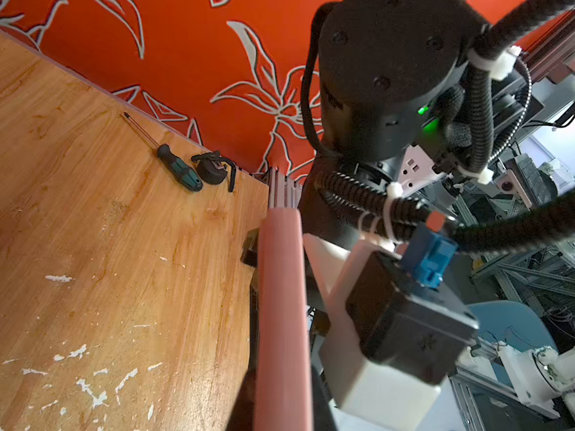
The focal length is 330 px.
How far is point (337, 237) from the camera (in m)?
0.193
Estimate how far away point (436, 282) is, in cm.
11.2
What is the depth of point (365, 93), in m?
0.138
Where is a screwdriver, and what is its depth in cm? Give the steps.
Location: (186, 176)
Endpoints: (123, 112), (200, 189)
Size in the image = sqrt((200 - 123)^2 + (189 - 112)^2) = 109 px
Real size: about 21.8 cm
Distance = focal length * real size / size in the image = 330 * 21.8 / 109 = 66.0 cm
